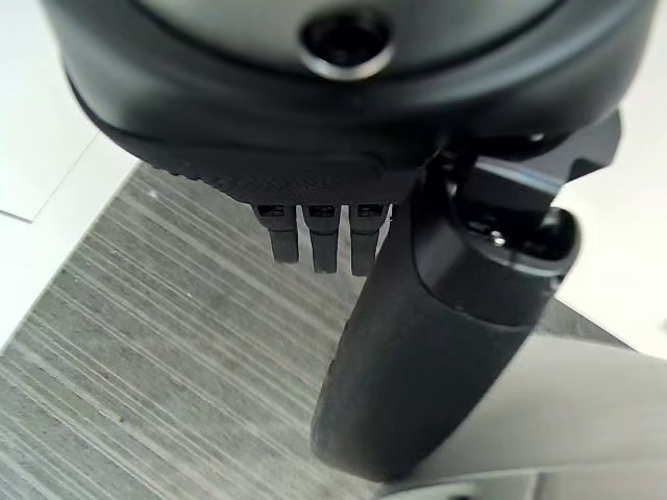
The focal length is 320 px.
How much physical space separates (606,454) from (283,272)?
19.55 inches

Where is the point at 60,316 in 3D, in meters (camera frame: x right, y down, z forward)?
(-0.481, 0.091, 0.526)

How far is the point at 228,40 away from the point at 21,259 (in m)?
0.637

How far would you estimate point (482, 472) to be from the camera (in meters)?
0.094

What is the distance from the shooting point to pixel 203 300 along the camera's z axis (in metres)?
0.537

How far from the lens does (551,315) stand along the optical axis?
519 millimetres

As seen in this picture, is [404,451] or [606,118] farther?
[404,451]

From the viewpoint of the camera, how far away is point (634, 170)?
258mm

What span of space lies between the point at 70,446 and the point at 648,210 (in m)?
0.819

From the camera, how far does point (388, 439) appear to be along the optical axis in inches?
3.62

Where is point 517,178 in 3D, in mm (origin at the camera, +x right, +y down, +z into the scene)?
(27, -13, 51)

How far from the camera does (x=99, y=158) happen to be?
49.0 centimetres

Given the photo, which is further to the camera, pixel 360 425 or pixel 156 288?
pixel 156 288

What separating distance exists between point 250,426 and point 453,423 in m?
0.521

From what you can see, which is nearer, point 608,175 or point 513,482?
point 513,482

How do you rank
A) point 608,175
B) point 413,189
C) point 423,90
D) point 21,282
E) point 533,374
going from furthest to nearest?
point 21,282 > point 608,175 > point 533,374 > point 413,189 > point 423,90

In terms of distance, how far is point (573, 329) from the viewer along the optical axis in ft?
1.695

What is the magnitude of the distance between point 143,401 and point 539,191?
63.3 centimetres

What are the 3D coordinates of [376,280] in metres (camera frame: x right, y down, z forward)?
(0.007, 0.005, 0.076)

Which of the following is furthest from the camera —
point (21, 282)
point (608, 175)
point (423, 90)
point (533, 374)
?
point (21, 282)

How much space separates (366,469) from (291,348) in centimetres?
43.8

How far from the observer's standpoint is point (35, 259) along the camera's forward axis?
1.615 ft

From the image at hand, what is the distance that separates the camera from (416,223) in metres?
0.062
